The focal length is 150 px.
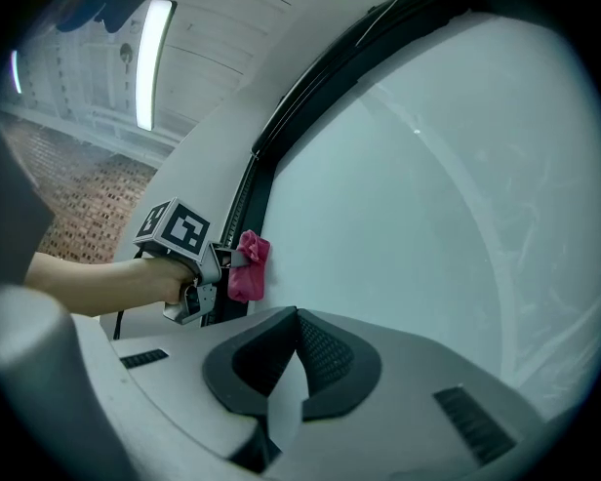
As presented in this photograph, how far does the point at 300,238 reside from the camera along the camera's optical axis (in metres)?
0.246

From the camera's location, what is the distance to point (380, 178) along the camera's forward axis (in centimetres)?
15.0

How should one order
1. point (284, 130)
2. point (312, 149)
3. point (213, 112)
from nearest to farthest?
1. point (312, 149)
2. point (284, 130)
3. point (213, 112)

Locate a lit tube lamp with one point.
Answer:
[150,61]

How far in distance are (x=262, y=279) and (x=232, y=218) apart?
20.0 centimetres

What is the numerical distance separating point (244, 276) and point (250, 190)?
0.284m

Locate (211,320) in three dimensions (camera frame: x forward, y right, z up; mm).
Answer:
(273, -195, -178)

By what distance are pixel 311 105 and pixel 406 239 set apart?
1.432 ft

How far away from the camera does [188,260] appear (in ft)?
0.521

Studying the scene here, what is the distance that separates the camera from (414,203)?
0.373 ft

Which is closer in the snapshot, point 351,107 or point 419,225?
point 419,225

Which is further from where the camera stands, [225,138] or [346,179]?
[225,138]

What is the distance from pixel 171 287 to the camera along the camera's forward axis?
14.9 cm

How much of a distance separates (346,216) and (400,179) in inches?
2.95

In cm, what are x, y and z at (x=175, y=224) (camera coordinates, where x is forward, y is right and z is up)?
(14.4, -15.0, 1.8)

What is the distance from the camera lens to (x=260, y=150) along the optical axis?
46.6 centimetres

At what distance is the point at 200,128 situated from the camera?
450 mm

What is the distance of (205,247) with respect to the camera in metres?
0.176
